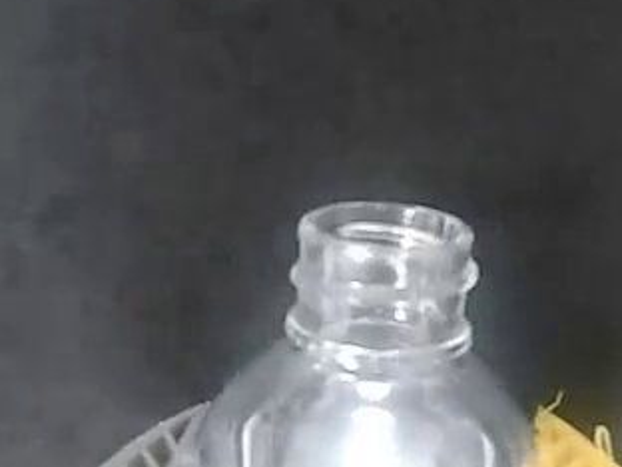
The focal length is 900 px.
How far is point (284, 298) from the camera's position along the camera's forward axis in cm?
12.5

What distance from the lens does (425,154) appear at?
0.380 ft

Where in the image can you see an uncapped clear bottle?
(383, 270)

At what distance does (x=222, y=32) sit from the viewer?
0.380 ft

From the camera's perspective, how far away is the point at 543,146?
0.113m

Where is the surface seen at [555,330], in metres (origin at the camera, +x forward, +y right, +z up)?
(0.120, 0.033, -0.013)

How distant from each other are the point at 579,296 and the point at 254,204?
45 millimetres

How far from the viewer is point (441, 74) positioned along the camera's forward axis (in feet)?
0.370

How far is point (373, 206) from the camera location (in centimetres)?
11.6

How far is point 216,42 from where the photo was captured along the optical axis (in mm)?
116

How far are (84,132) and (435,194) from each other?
4.7 centimetres

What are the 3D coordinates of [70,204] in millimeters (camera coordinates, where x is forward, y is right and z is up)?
(126, -33, 4)

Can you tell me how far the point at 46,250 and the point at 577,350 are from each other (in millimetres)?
74

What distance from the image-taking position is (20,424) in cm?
13.8
